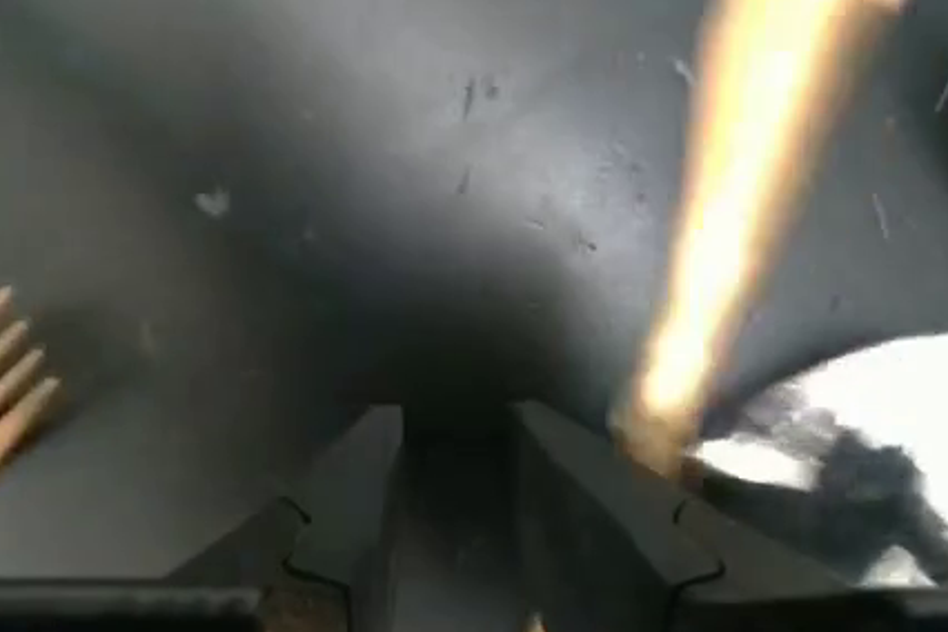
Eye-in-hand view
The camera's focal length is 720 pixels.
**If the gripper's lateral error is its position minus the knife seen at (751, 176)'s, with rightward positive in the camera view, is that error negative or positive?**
Negative.

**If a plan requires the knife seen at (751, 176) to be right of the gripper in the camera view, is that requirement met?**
Yes.

